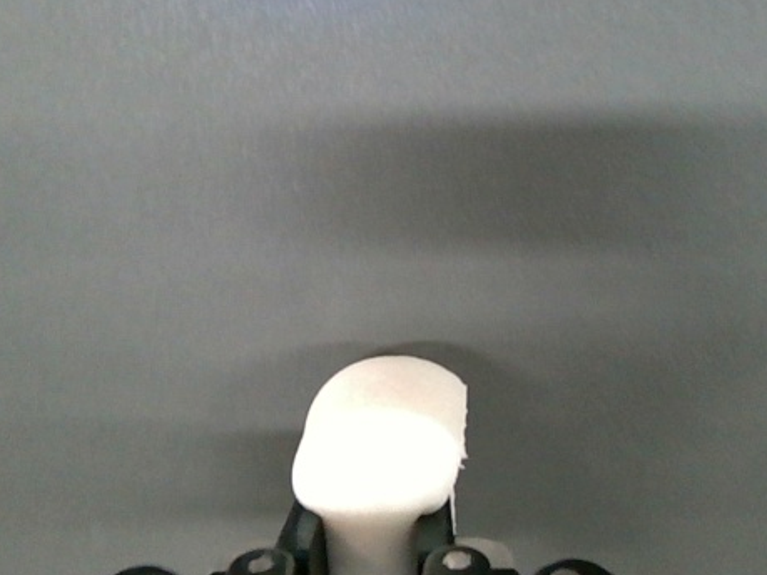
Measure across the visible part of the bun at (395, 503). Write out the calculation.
True size: about 3.7 cm
Endpoints: (291, 487), (453, 513)
Size in the image = sqrt((453 - 291)^2 + (513 - 487)^2) = 164 px
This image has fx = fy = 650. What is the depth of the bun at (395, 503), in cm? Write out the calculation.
Depth = focal length * true size / size in the image = 650 * 3.7 / 164 = 14.7 cm
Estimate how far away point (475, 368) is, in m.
0.177
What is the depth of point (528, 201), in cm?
16.1
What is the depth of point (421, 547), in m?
0.128
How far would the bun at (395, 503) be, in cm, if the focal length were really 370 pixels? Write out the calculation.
Depth = focal length * true size / size in the image = 370 * 3.7 / 164 = 8.3 cm
